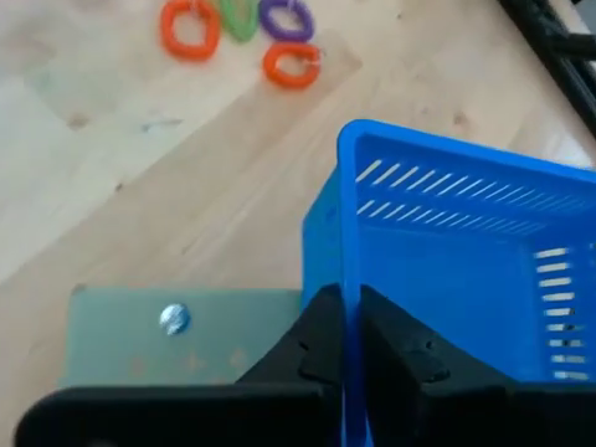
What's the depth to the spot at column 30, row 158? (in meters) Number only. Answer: 0.253
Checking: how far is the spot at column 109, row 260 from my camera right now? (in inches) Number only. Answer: 10.3
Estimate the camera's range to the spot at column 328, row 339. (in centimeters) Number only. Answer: 7.3
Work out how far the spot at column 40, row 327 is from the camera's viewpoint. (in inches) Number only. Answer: 9.3
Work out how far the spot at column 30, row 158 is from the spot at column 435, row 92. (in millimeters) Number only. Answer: 380
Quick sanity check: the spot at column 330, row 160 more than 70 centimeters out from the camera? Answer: no
